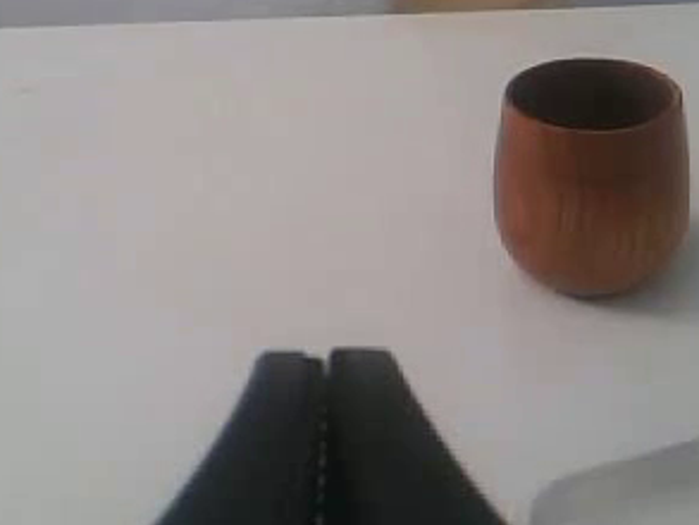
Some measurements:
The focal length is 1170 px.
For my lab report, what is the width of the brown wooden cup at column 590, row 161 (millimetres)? 69 millimetres.
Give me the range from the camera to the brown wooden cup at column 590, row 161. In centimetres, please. 41.0 centimetres.
